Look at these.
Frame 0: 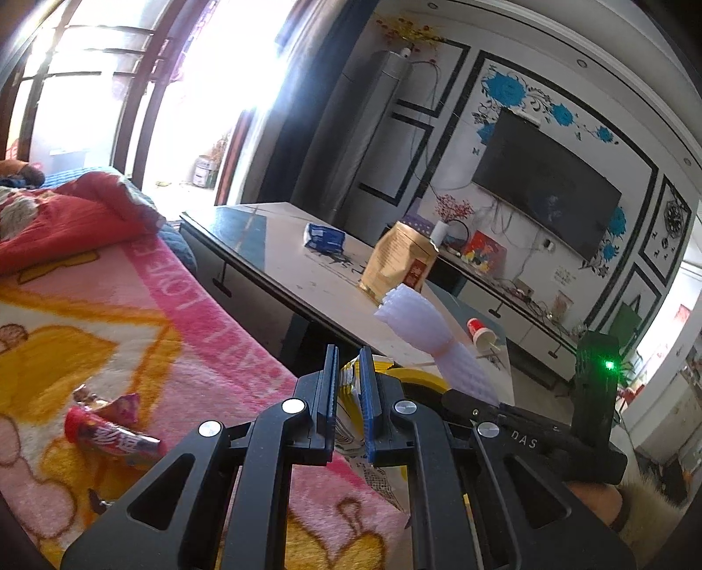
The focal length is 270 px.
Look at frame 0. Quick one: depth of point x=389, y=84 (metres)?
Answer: 1.70 meters.
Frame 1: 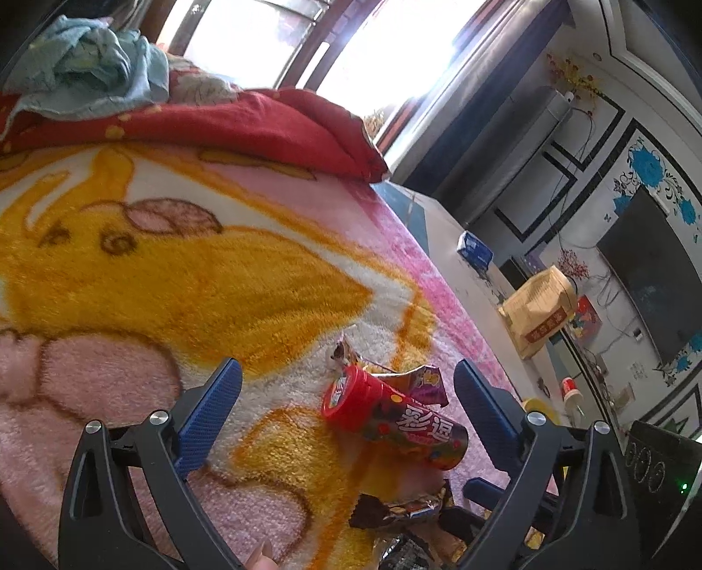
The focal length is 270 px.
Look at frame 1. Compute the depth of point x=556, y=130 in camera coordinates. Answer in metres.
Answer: 1.42 meters.
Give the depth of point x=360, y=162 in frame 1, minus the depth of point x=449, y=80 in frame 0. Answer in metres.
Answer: -1.37 meters.
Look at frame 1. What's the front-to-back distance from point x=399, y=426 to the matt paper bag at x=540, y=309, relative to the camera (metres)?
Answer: 0.52 meters.
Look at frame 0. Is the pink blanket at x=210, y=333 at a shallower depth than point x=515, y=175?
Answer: Yes.
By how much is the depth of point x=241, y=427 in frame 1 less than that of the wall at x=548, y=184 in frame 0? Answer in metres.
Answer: 1.50 meters.
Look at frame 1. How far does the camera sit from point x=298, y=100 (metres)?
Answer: 0.39 meters.
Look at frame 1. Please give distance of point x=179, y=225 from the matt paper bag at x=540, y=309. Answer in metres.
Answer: 0.84 meters.
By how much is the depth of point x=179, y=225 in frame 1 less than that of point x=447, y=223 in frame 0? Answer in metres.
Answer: 1.95 meters.
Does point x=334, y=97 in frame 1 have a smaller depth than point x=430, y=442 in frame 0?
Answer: No.
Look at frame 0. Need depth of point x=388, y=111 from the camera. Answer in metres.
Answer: 1.90 meters.
